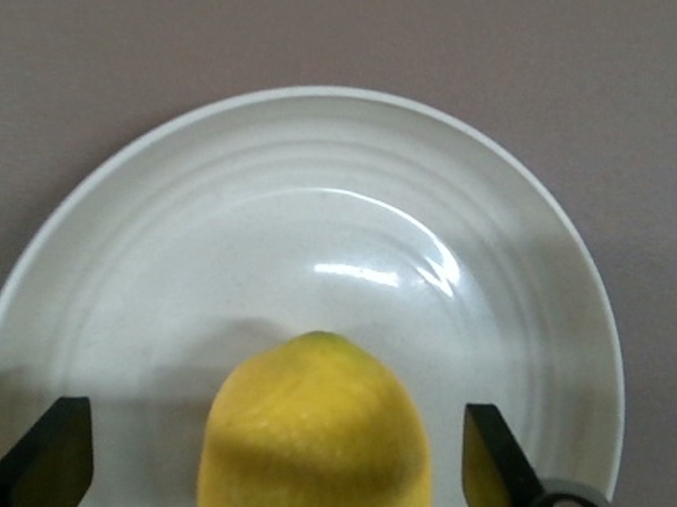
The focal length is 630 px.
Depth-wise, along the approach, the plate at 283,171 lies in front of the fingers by 1.5 in.
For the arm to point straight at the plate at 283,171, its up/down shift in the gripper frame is 2.6 in up.
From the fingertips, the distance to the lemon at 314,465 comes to 0.8 in.
